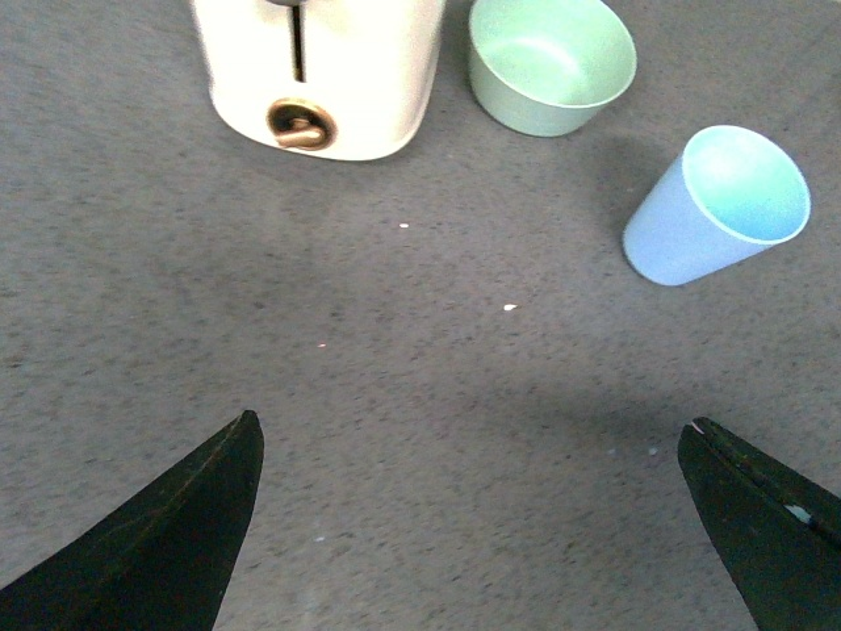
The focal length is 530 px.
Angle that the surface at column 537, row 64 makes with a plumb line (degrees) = 85 deg
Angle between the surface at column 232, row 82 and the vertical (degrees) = 1 deg
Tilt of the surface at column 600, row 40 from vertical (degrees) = 21 deg
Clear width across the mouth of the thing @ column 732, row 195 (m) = 0.073 meters
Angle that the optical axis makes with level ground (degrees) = 66 deg
